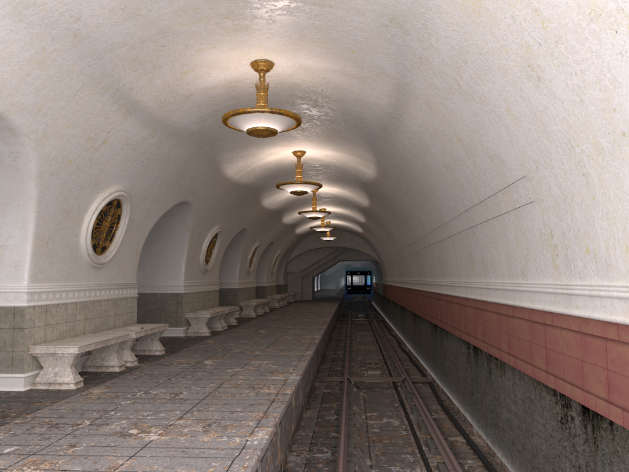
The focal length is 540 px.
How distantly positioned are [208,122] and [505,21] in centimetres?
570

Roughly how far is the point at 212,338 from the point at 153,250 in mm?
2462

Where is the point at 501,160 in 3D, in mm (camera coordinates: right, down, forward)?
(1832, -743, 5336)

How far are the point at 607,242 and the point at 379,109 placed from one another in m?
4.37

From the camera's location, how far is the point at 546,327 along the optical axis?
195 inches

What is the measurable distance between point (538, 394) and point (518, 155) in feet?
7.99

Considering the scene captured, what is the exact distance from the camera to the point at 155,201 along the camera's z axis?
9.55m

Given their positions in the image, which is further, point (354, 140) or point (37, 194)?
point (354, 140)

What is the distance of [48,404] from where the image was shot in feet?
18.5

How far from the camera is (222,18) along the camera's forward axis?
5710 mm

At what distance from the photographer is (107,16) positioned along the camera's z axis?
16.8 ft

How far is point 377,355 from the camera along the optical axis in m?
17.2

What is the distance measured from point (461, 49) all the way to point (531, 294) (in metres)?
2.43

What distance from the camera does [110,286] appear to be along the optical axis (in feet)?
28.3

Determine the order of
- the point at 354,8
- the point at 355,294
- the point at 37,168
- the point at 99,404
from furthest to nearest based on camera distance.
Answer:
the point at 355,294, the point at 37,168, the point at 99,404, the point at 354,8

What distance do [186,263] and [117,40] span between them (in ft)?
24.7

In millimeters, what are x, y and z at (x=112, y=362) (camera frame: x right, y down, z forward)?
(-2826, 1777, 7630)

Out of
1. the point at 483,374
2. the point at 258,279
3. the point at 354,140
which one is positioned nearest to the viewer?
the point at 483,374

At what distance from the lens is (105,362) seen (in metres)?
7.64

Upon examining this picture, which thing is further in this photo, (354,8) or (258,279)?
(258,279)

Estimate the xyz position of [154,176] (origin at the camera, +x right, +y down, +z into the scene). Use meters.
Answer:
(-2.63, -0.97, 8.95)

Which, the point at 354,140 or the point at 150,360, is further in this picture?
the point at 354,140

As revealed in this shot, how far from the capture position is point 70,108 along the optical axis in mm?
5967
